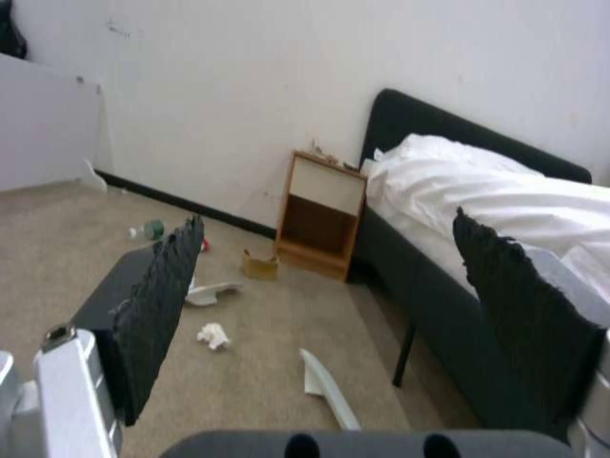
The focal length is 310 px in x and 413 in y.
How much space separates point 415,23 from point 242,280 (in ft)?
4.79

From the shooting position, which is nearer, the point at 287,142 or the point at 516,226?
the point at 516,226

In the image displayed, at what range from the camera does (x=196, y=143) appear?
180.9 cm

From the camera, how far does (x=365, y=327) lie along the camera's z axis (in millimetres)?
1285

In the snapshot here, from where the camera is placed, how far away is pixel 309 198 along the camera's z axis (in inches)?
62.26

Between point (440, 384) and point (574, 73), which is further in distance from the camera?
point (574, 73)

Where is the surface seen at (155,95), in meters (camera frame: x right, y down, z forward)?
(-0.864, -0.581, 1.756)

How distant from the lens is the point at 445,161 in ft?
3.52

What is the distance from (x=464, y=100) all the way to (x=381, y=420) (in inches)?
63.34

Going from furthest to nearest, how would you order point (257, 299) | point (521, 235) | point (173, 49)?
point (173, 49) > point (257, 299) > point (521, 235)

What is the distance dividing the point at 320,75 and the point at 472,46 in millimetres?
907

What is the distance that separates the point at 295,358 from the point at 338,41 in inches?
54.78

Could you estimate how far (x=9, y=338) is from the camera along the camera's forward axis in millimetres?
681

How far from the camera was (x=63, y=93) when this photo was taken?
1.46 meters

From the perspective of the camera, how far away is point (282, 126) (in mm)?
1826

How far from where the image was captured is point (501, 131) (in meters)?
1.92

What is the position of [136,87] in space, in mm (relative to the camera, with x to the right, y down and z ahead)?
(-966, -610, 1742)

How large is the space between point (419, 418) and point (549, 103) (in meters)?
1.85

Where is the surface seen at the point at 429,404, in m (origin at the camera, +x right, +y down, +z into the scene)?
(0.385, 0.410, 0.961)

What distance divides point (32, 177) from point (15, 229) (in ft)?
1.26

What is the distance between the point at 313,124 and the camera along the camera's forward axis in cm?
183.4

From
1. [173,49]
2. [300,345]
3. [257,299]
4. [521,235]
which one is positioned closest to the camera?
[521,235]

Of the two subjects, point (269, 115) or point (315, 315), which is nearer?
point (315, 315)
